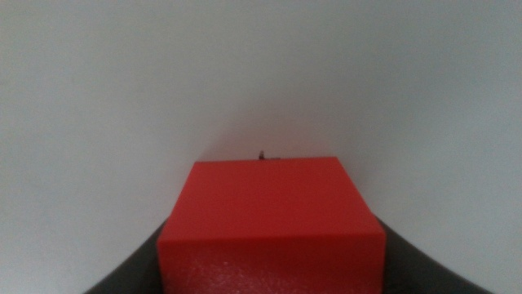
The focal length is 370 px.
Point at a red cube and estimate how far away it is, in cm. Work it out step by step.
Location: (272, 224)
Endpoints: (165, 225), (381, 225)
Apparent span = 381 - 165 = 216 px
Real span ≈ 5.2 cm
Distance from the camera = focal length * real span / apparent span = 370 * 5.2 / 216 = 8.9 cm
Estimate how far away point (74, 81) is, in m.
0.117
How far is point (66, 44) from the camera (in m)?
0.114
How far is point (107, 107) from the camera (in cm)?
12.0
